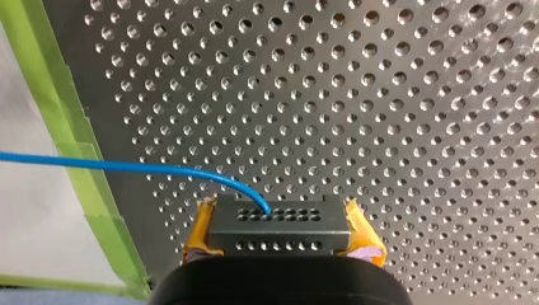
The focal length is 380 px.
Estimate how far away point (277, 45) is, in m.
0.257
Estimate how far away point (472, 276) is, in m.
0.367
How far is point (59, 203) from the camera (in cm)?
40.1
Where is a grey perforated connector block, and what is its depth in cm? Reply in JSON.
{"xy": [305, 229], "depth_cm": 11.1}
